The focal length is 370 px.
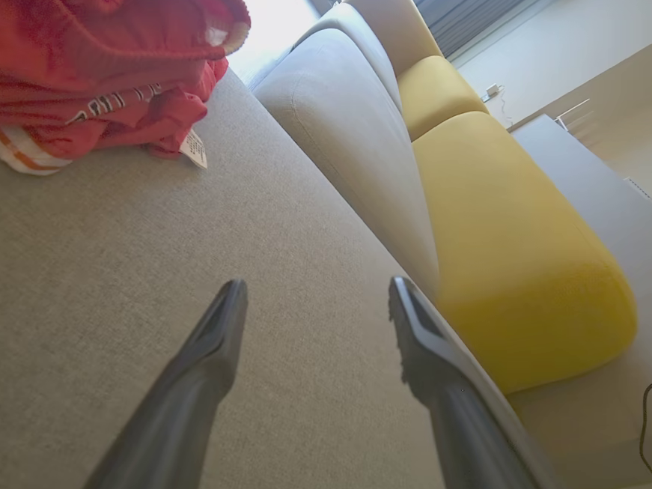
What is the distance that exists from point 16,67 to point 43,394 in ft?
0.409

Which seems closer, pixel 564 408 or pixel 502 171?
pixel 564 408

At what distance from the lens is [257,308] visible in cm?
24.3

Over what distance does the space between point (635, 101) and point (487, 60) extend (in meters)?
1.139

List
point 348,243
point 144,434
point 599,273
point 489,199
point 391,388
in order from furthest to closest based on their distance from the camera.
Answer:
point 489,199, point 599,273, point 348,243, point 391,388, point 144,434

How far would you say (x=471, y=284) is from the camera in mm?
860

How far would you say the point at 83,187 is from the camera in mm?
184

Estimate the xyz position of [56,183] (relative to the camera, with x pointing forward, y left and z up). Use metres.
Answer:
(0.173, 0.133, 0.030)

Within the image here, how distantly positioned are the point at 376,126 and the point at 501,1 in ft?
9.966

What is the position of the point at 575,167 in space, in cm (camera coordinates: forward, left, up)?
(137.2, -92.7, 28.7)

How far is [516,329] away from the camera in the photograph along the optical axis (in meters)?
0.804

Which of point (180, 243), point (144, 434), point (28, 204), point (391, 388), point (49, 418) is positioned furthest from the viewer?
point (391, 388)

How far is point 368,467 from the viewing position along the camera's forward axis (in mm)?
264

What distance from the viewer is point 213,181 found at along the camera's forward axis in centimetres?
26.7

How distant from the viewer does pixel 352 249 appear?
404 mm

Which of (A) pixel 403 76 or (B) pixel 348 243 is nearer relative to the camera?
(B) pixel 348 243

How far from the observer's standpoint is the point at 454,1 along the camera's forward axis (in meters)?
3.124

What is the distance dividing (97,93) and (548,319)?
0.865 meters

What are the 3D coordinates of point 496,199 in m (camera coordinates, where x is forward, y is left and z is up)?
(1.013, -0.464, 0.123)

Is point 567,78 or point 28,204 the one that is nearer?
point 28,204

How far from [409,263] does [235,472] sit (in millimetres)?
670

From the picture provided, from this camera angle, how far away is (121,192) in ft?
0.658

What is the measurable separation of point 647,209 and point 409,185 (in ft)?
2.328
